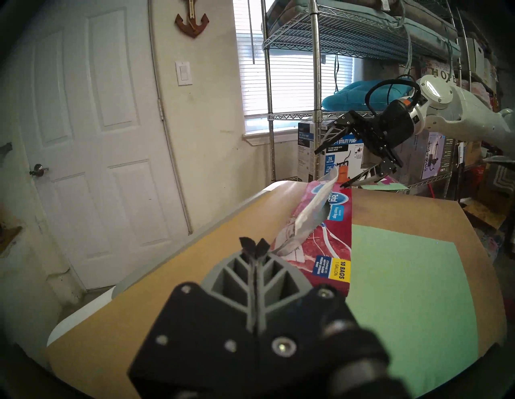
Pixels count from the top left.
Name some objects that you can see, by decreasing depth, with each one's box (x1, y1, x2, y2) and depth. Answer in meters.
- white window blind: [233, 0, 353, 118], 1.115 m
- teal cushion: [322, 80, 412, 112], 0.976 m
- white light switch: [175, 61, 193, 86], 0.890 m
- wooden anchor decoration: [175, 0, 209, 38], 0.801 m
- metal wire shelf: [263, 5, 440, 62], 0.727 m

